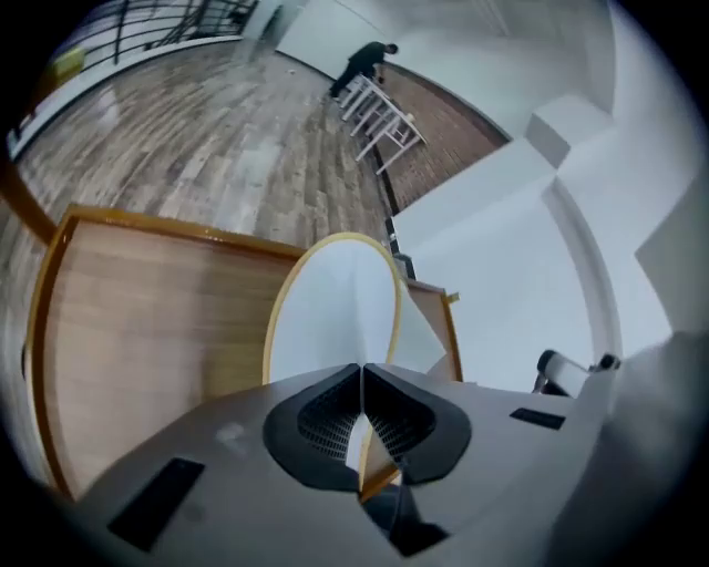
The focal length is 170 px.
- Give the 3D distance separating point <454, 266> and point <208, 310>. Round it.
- I get 152 centimetres.
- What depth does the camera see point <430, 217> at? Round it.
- About 131 centimetres from the camera.
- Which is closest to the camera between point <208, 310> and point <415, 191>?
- Point <208, 310> is the nearer one.
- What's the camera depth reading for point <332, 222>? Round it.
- The camera is 119 centimetres from point <332, 222>.
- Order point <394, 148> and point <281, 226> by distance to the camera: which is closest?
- Point <281, 226>, by the look of it.
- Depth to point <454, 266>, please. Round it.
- 130 centimetres from the camera.
